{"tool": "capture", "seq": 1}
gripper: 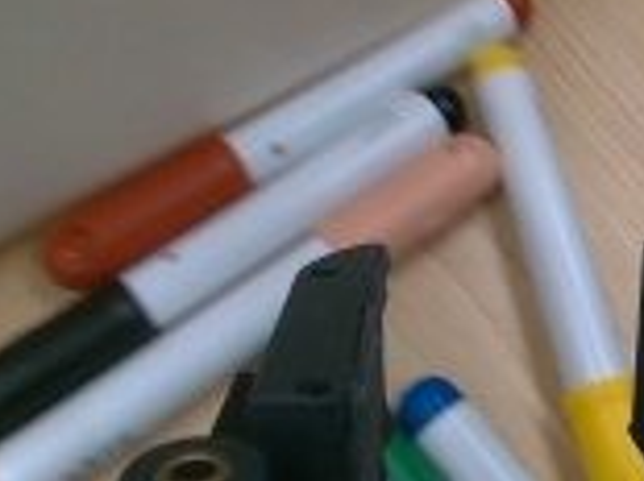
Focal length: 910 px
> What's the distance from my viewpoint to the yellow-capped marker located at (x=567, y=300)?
19.4 cm
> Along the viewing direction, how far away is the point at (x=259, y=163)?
20.7 cm
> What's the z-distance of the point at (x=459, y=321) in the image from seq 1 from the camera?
20.6 cm
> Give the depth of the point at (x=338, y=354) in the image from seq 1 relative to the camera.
7.7 cm
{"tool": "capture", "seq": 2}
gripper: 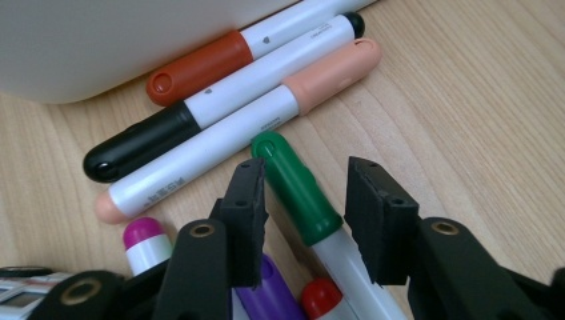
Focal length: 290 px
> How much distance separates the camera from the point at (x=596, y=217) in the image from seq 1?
21.7 cm
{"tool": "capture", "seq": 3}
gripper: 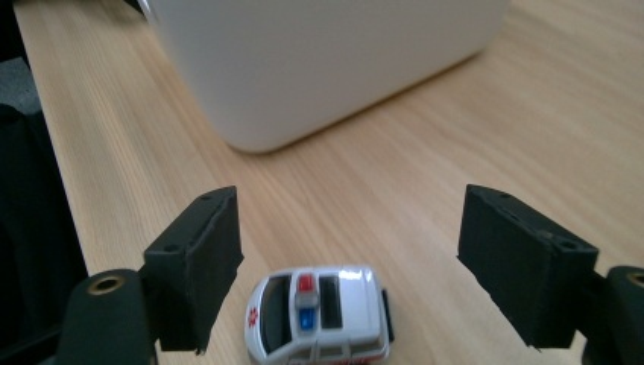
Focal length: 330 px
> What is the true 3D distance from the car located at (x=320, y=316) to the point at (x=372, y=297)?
2.2 cm
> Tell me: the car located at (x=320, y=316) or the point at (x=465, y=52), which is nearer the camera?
the car located at (x=320, y=316)
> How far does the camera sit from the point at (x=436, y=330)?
15.6 cm
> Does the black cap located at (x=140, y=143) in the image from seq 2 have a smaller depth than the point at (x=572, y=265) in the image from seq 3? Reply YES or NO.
NO
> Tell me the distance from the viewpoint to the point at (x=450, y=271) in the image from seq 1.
21.1 cm
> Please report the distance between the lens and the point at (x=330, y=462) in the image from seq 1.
7.1 cm
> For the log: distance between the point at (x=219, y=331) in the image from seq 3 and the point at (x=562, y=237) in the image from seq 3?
14.7 cm
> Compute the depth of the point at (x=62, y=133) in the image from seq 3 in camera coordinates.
23.8 cm
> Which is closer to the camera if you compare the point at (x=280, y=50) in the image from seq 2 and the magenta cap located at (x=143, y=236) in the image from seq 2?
the magenta cap located at (x=143, y=236) in the image from seq 2
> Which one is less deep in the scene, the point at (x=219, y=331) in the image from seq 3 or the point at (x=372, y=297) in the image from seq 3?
the point at (x=372, y=297) in the image from seq 3
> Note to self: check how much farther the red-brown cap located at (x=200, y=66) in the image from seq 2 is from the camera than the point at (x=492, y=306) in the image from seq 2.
7.5 cm
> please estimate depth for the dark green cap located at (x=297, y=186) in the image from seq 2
10.9 cm
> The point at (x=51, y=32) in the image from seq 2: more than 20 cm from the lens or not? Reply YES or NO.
NO
